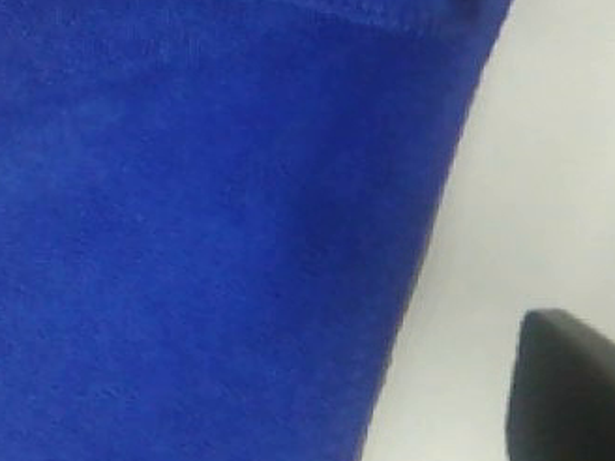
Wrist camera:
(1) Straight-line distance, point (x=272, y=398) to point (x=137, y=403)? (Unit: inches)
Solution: 1.3
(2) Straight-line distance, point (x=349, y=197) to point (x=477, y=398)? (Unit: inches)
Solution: 1.9
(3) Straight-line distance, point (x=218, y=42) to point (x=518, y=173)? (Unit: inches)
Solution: 2.7
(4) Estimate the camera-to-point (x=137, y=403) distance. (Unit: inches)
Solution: 8.5
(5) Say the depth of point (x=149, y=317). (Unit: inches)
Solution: 8.4
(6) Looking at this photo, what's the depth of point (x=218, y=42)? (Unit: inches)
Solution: 8.0
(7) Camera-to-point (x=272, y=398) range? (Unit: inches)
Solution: 8.2
